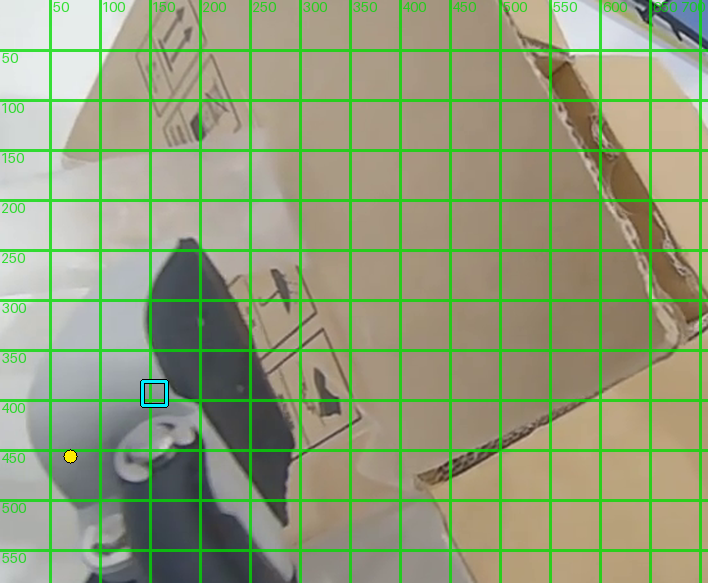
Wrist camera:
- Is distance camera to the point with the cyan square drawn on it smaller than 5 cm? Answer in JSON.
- {"answer": false}
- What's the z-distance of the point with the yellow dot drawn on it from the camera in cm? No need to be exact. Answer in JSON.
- {"answer_cm": 10}
